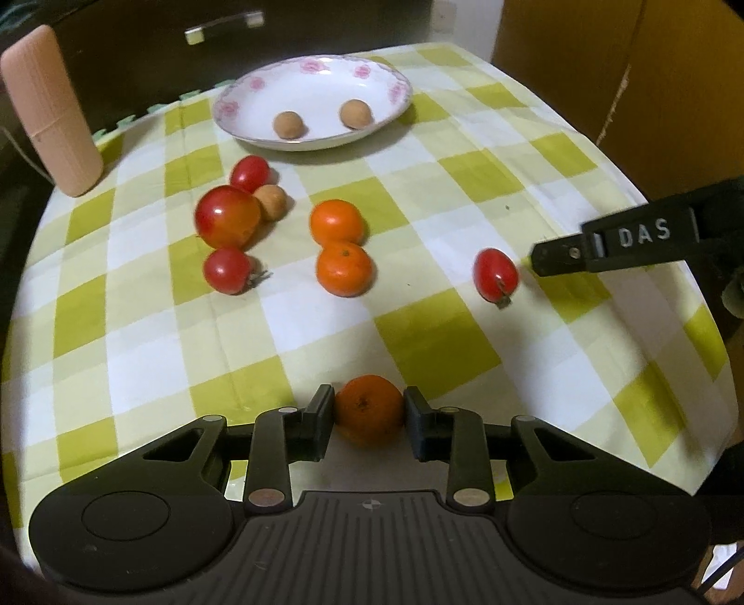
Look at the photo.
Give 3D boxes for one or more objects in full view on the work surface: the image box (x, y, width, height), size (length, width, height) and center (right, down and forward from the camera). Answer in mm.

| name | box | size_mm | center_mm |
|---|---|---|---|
| red cherry tomato | [203, 248, 49, 47] | [25, 25, 22] | [-85, -17, 195] |
| red cherry tomato | [194, 185, 67, 64] | [39, 31, 37] | [-90, -49, 205] |
| red cherry tomato | [473, 249, 46, 60] | [31, 24, 21] | [73, -15, 203] |

